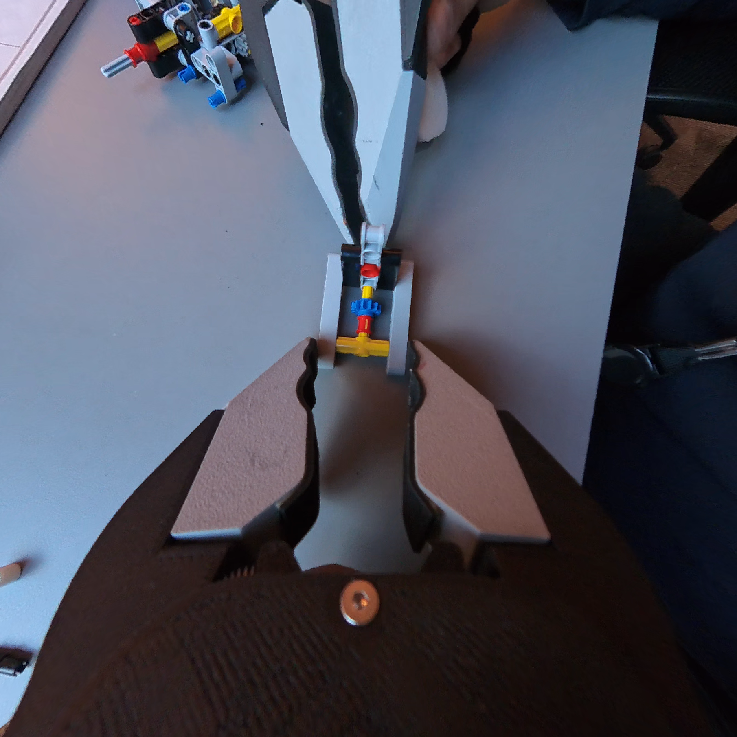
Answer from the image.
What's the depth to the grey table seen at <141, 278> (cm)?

about 16.1 cm

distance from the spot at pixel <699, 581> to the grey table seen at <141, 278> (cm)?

about 33.6 cm

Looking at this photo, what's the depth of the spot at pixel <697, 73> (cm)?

about 24.1 cm

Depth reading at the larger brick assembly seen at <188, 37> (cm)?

about 17.1 cm

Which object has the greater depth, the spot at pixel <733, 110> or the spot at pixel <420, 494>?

the spot at pixel <733, 110>

